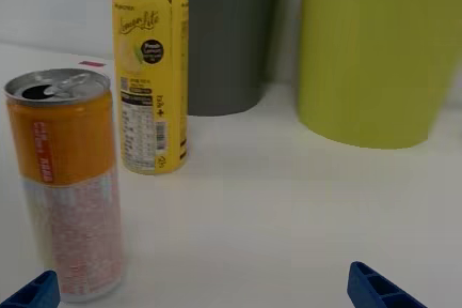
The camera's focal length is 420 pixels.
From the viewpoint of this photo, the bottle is 33.9 cm away.
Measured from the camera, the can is 21.1 cm away.
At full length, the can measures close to 13.7 cm.
